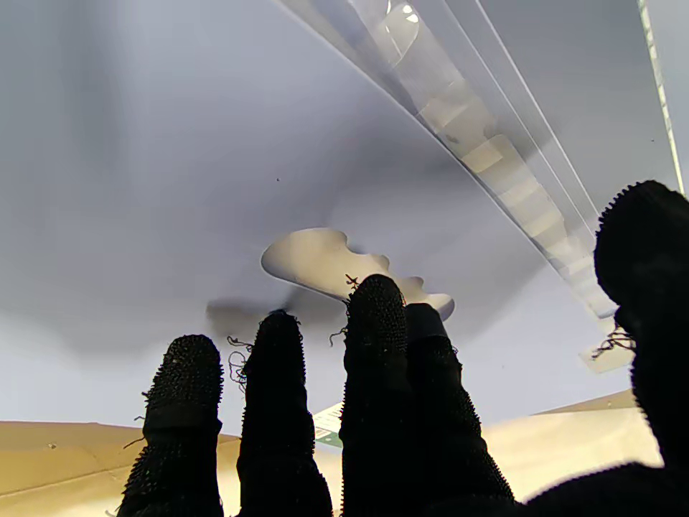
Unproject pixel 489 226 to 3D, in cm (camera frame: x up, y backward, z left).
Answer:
(1.0, -12.1, -4.6)

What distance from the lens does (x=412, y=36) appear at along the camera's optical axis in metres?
0.074

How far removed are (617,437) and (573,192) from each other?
1.693 feet

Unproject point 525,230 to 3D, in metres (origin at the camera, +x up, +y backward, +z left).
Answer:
(0.009, -0.125, -0.060)

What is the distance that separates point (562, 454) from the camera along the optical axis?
17.21 inches

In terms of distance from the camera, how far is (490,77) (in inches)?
3.27

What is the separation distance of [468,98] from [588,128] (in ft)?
0.120

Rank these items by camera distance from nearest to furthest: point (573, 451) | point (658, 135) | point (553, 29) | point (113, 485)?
point (553, 29), point (658, 135), point (113, 485), point (573, 451)

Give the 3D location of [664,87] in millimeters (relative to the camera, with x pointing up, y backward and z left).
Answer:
(41, -89, -77)

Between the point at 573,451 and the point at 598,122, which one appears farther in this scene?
the point at 573,451

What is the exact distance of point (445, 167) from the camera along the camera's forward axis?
0.100 metres

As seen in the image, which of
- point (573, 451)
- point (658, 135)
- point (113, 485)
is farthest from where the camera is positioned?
point (573, 451)

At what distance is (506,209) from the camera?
0.116 meters

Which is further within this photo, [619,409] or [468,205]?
[619,409]

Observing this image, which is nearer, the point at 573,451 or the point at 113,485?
the point at 113,485

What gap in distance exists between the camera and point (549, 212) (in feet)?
0.394

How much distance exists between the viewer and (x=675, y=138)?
10.1 centimetres

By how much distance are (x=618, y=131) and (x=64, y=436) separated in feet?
1.288

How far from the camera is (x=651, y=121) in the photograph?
96 mm

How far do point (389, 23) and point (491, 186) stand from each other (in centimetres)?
5.4

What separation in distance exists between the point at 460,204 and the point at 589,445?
498mm

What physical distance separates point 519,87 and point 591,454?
1.717ft

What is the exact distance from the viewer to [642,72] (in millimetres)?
85
